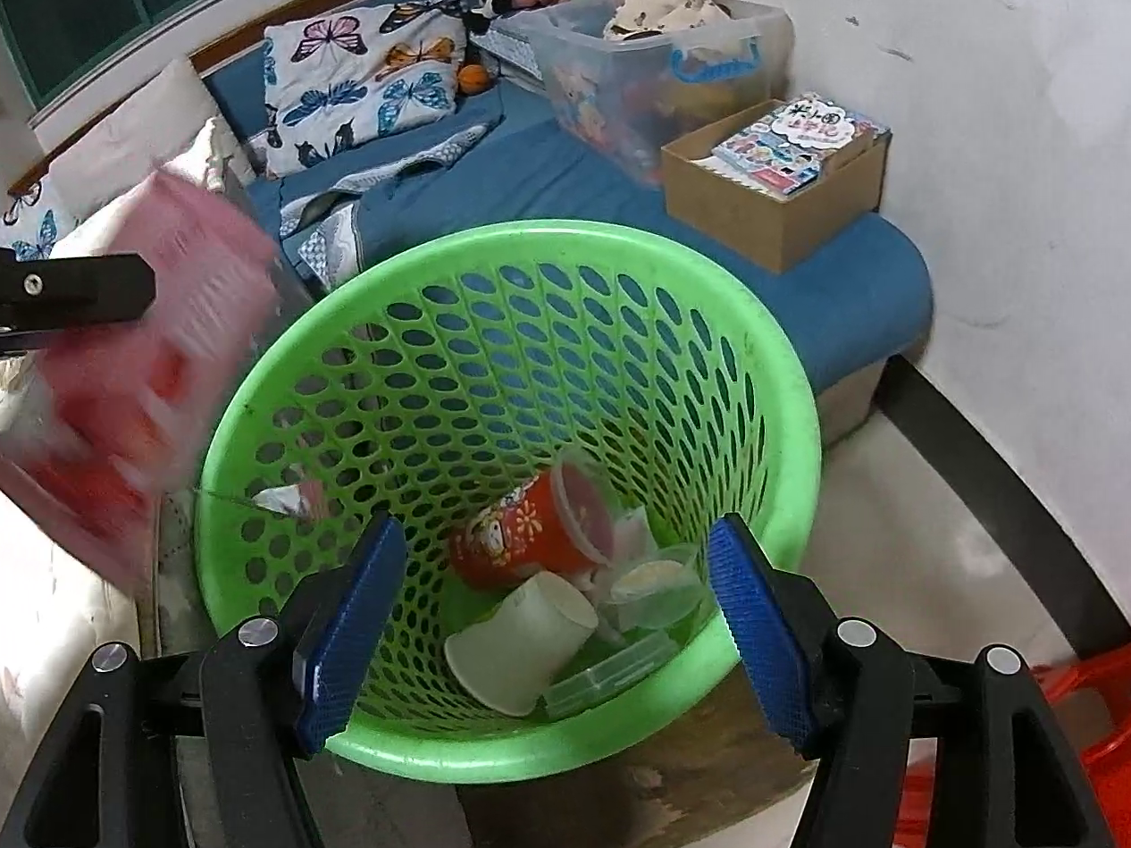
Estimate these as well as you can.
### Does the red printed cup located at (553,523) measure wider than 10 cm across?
no

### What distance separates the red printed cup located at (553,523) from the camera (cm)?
34.3 cm

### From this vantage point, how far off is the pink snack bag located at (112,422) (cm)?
12.3 cm

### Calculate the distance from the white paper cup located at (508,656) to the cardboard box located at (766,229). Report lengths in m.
0.537 m

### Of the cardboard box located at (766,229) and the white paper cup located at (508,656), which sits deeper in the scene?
the cardboard box

